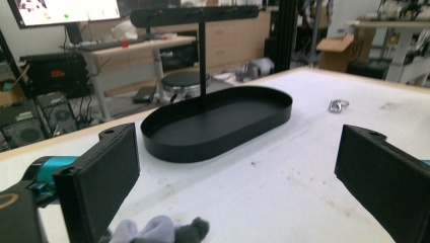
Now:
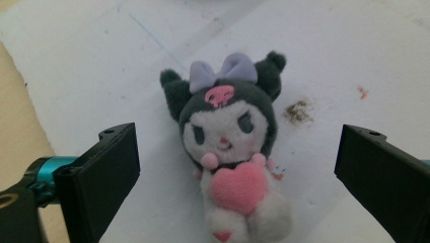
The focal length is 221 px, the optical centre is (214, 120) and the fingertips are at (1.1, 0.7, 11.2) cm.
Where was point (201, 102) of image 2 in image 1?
out of view
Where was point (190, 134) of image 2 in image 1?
out of view
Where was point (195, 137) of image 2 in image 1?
out of view
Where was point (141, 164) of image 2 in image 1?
out of view
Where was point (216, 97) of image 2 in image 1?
out of view
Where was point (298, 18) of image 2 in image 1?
[235, 191]
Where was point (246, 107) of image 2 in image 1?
out of view
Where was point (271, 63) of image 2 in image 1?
[193, 228]
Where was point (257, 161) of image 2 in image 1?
out of view
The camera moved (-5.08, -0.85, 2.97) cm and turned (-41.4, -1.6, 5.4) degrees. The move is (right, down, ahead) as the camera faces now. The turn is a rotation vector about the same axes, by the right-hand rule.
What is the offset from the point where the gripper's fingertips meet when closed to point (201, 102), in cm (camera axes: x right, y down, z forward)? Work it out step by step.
In image 1: out of view, so can't triangulate
Depth ~ 13.3 cm
Right of the camera = (x - centre x) * depth / focal length = (201 - 214) * 13.3 / 221 = -0.8 cm
Down from the camera = (y - centre y) * depth / focal length = (102 - 120) * 13.3 / 221 = -1.1 cm
Offset = (right, down, depth) - fingertips = (-0.8, -1.1, 13.3) - (1.1, 0.7, 11.2) = (-1.9, -1.8, 2.1) cm
Between the fingers? no
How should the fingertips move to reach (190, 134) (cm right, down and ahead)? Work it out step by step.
In image 1: out of view, so can't triangulate
Depth ~ 13.0 cm
Right of the camera = (x - centre x) * depth / focal length = (190 - 214) * 13.0 / 221 = -1.4 cm
Down from the camera = (y - centre y) * depth / focal length = (134 - 120) * 13.0 / 221 = 0.8 cm
Offset = (right, down, depth) - fingertips = (-1.4, 0.8, 13.0) - (1.1, 0.7, 11.2) = (-2.5, 0.1, 1.8) cm
Between the fingers? no
